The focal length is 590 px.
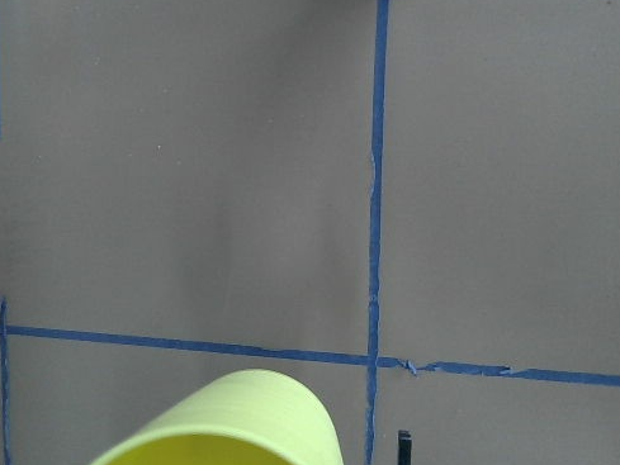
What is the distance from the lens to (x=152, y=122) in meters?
0.574

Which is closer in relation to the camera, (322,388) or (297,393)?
(297,393)

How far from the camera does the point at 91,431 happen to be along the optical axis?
0.624m

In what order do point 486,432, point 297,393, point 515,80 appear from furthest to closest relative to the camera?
point 486,432
point 515,80
point 297,393

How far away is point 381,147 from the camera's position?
1.767 ft

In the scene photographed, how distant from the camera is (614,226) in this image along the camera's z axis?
511mm

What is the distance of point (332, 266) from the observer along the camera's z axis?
559 millimetres

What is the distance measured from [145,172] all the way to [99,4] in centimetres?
17.1

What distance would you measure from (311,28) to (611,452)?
47.0 centimetres

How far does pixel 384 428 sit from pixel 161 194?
0.316 m

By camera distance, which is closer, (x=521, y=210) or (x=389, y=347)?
(x=521, y=210)

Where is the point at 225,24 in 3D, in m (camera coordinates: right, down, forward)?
(-0.080, -0.197, 0.549)

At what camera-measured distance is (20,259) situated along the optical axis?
61.6 centimetres

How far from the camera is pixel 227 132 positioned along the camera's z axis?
0.562m

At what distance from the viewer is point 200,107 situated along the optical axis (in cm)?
56.3

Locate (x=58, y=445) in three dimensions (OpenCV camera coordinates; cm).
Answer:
(-27.3, 23.2, 63.4)

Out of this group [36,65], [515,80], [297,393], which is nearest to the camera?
[297,393]

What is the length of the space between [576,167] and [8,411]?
63.1 centimetres

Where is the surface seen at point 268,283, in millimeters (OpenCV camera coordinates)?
(-41, 49, 572)

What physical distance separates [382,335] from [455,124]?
0.674 ft

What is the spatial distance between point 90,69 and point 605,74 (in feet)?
1.560

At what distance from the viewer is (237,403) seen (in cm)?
21.4
